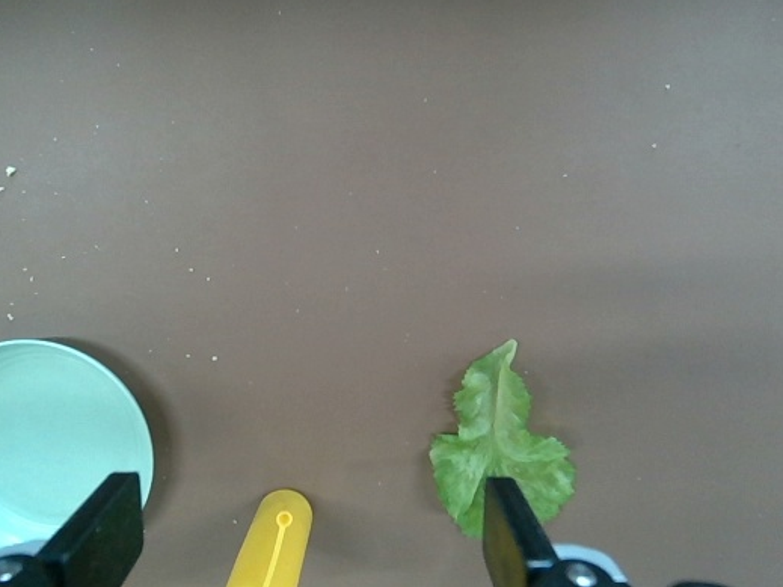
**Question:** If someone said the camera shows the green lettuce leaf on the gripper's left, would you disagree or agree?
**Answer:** Disagree

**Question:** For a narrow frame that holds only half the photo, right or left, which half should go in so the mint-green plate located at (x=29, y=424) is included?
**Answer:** Left

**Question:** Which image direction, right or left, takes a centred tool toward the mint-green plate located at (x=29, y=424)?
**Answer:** Left

